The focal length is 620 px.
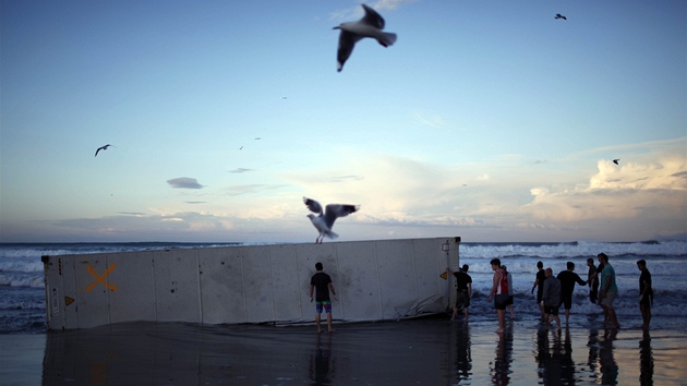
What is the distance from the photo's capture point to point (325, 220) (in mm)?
5977

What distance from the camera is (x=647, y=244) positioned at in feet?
159

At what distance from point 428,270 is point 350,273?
7.10ft

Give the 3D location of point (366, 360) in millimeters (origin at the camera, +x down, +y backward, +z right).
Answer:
(2994, -11164, 419)

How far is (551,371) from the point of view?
10.1 meters

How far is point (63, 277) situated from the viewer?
54.2 ft

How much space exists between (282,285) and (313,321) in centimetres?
124

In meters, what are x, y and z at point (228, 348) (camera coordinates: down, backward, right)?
(3.13, -12.59, -2.32)

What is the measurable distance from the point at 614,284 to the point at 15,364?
1376 cm

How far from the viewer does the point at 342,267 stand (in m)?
16.7

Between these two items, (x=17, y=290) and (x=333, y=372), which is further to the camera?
(x=17, y=290)

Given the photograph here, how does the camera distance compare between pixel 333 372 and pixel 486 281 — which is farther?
pixel 486 281

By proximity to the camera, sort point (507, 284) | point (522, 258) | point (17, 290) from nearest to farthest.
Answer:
point (507, 284) → point (17, 290) → point (522, 258)

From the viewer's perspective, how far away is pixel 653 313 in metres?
19.5

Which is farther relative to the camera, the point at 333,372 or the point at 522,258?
the point at 522,258

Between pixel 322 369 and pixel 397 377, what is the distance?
137 cm

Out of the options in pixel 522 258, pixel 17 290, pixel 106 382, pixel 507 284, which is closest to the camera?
pixel 106 382

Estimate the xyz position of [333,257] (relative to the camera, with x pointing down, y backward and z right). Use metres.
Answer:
(1.73, -16.69, -0.28)

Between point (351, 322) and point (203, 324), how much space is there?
3.87 metres

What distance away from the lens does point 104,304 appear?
16.3 metres

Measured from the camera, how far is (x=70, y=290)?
1642 centimetres

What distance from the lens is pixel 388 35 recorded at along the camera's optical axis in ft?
17.6

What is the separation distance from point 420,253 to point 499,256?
90.1ft
